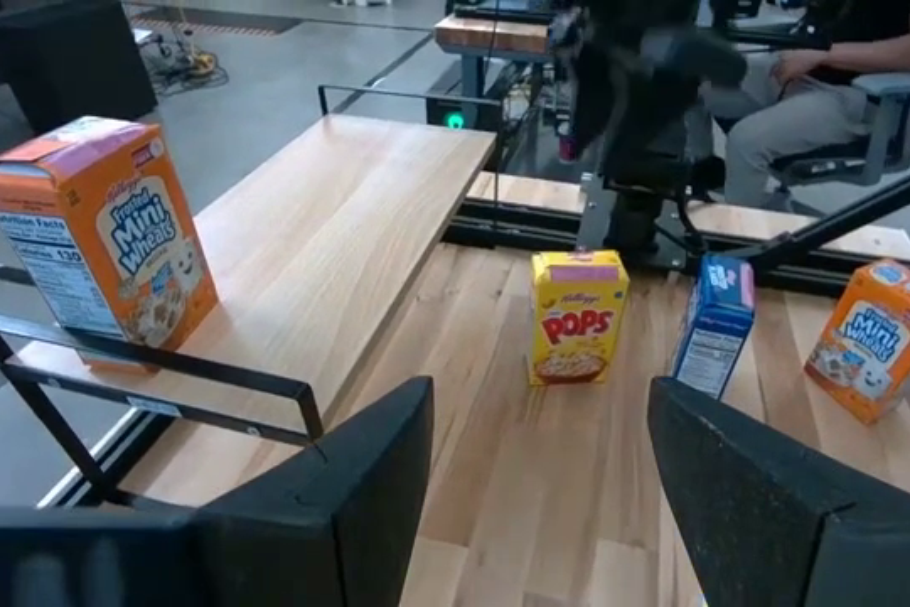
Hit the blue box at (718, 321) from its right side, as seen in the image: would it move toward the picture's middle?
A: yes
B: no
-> A
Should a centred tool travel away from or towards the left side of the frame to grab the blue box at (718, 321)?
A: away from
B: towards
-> A
